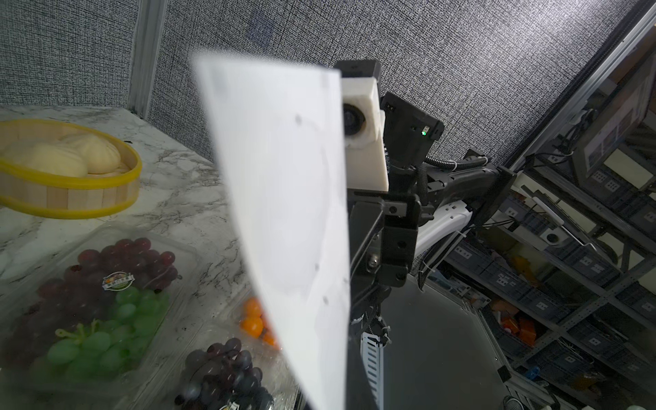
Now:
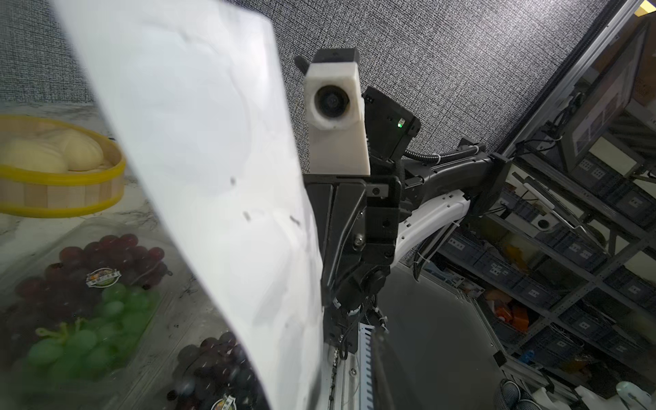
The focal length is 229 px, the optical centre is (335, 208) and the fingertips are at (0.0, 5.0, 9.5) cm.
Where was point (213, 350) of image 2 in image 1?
[219, 356]
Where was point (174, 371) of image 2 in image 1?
[182, 374]
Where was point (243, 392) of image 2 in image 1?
[246, 399]
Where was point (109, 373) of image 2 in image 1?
[121, 375]
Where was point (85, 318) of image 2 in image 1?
[100, 320]
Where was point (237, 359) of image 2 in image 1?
[242, 366]
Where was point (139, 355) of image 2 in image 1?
[150, 358]
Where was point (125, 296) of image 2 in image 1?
[138, 299]
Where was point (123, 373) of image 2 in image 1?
[134, 375]
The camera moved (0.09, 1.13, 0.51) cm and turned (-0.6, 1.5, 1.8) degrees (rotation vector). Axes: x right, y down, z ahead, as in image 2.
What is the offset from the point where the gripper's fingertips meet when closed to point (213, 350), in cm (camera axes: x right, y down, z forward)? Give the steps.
In image 1: (219, 356)
Lens distortion: small
With the camera's turn undone = (219, 356) rotated by (0.6, -1.5, -1.8) degrees = (217, 358)
Shift in y = 358 - 350 = 8 px, too small to triangulate
Depth by eye ≈ 23.3 cm
Right of the camera ≈ -12.5 cm
Down from the camera ≈ 13.5 cm
From the fingertips = (right, down, depth) - fingertips = (-12.5, 13.5, 23.3) - (0.0, 5.0, 9.5) = (-12.5, 8.5, 13.8) cm
Would the fingertips close on that exact spot? no
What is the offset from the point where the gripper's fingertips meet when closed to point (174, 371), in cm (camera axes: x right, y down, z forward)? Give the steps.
In image 1: (182, 374)
Lens distortion: small
With the camera's turn undone = (182, 374) rotated by (0.6, -1.5, -1.8) degrees = (180, 378)
Shift in y = 378 - 371 = 7 px, too small to triangulate
Depth by eye ≈ 21.3 cm
Right of the camera ≈ -15.0 cm
Down from the camera ≈ 14.2 cm
From the fingertips = (right, down, depth) - fingertips = (-15.0, 14.2, 21.3) - (0.0, 5.0, 9.5) = (-15.0, 9.2, 11.8) cm
Would the fingertips close on that exact spot? no
